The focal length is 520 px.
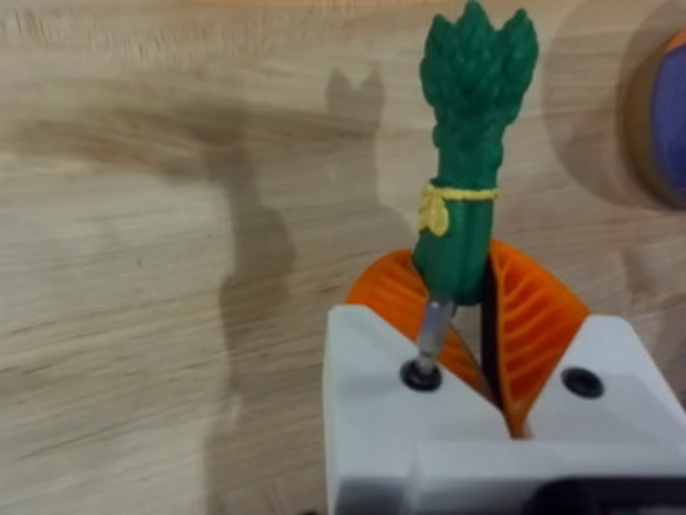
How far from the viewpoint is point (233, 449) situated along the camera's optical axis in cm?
26.3

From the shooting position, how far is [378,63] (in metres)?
0.293

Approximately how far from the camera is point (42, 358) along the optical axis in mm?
235

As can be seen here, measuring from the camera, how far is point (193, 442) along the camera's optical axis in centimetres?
25.6

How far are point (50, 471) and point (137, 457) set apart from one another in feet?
0.126

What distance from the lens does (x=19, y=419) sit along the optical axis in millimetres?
231

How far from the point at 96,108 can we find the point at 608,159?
0.997ft

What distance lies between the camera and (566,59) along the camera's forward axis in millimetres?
337

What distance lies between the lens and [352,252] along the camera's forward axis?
0.284m

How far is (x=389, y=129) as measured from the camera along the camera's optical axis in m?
0.294

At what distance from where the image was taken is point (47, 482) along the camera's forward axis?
23.4 cm

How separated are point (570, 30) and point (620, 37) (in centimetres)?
3.8

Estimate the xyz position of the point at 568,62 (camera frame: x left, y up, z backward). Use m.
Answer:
(-0.141, 0.123, -0.337)

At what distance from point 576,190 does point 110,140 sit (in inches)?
10.74

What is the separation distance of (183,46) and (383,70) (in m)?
0.108

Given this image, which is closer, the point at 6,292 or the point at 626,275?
the point at 6,292

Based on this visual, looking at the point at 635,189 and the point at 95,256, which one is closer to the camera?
the point at 95,256

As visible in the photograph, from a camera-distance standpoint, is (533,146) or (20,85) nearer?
(20,85)

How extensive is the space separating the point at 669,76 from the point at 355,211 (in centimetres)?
20.5

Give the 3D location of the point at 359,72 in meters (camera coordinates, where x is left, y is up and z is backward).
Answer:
(-0.009, 0.102, -0.289)

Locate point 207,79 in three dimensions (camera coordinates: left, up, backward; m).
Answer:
(0.069, 0.091, -0.264)
